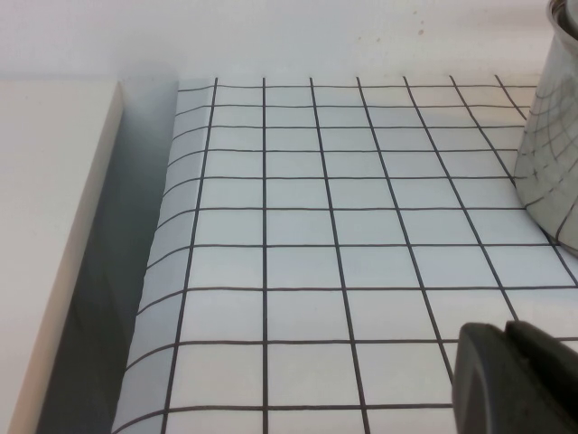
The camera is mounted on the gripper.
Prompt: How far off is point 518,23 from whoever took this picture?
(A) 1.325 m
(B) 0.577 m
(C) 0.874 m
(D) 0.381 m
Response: B

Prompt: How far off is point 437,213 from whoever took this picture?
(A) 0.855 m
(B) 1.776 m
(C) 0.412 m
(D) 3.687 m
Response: C

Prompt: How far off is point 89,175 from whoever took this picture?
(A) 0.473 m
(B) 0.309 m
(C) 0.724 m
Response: A

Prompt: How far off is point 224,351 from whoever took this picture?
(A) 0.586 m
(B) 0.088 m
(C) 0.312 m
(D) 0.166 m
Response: C

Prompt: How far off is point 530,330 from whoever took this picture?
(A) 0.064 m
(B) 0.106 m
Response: B

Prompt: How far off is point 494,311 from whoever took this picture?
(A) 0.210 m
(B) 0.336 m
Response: B

